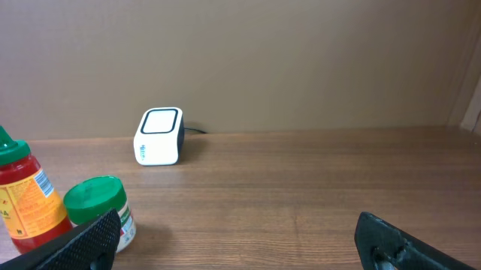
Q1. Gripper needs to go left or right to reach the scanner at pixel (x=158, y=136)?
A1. For the scanner at pixel (x=158, y=136), it's left.

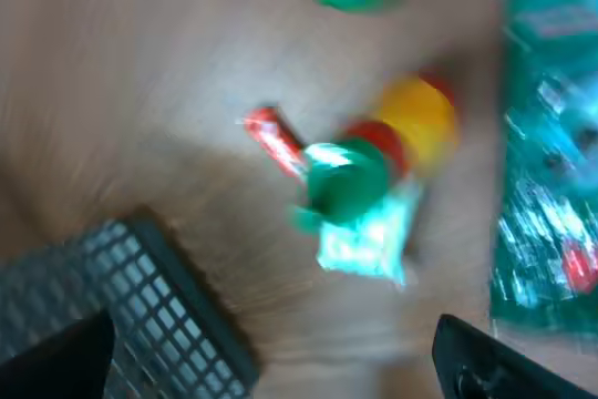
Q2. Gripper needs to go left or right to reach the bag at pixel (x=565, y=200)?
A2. For the bag at pixel (x=565, y=200), it's right.

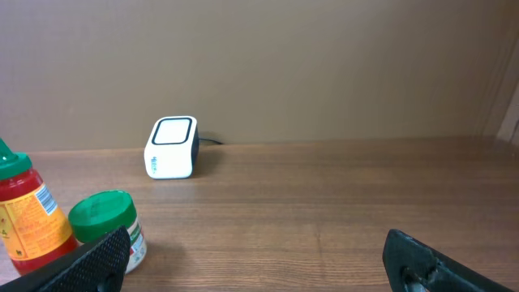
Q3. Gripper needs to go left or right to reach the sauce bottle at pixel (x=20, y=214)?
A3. For the sauce bottle at pixel (x=20, y=214), it's left.

